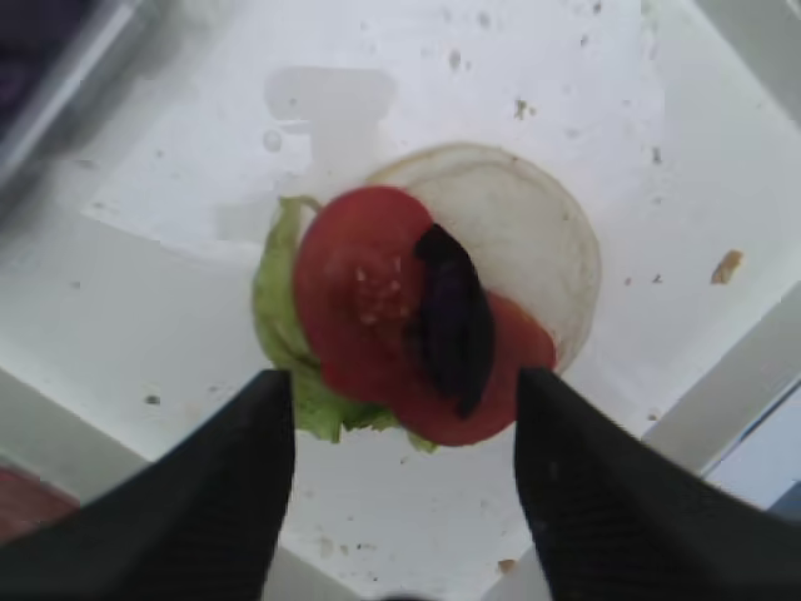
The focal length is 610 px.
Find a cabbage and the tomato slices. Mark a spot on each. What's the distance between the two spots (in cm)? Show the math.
Cabbage: pixel (451, 319), depth ~ 17.0 cm
Tomato slices: pixel (357, 294), depth ~ 17.7 cm
Difference across the image ~ 2.7 cm
Depth difference = 17.7 - 17.0 = 0.7 cm
Distance = sqrt(difference across the image**2 + depth difference**2) = sqrt(2.7**2 + 0.7**2) = 2.8 cm
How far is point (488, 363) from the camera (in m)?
0.178
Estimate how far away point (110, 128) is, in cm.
18.5
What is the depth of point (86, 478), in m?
0.205
